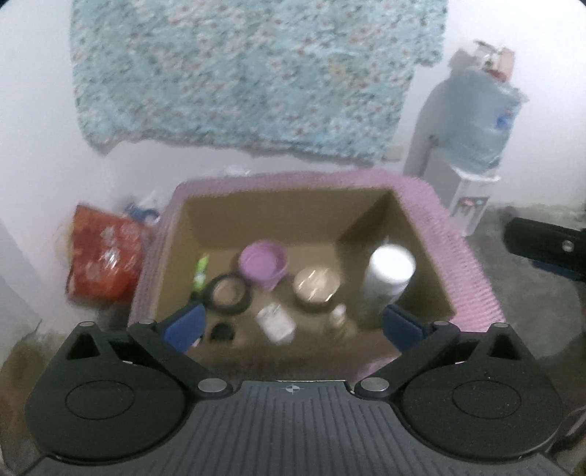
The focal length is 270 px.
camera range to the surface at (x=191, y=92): 0.78 m
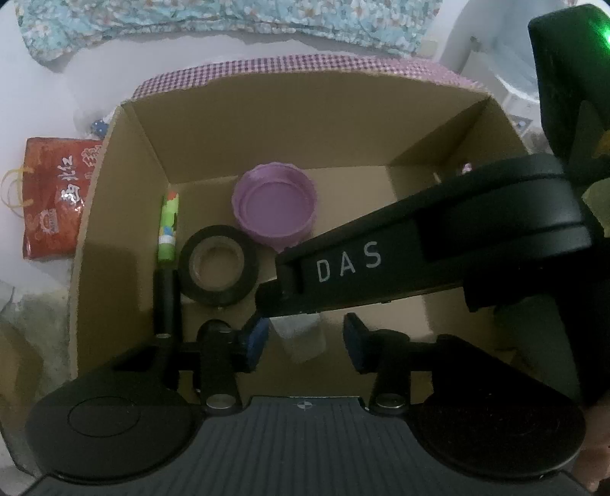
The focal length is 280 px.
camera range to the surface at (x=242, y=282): 0.20 m
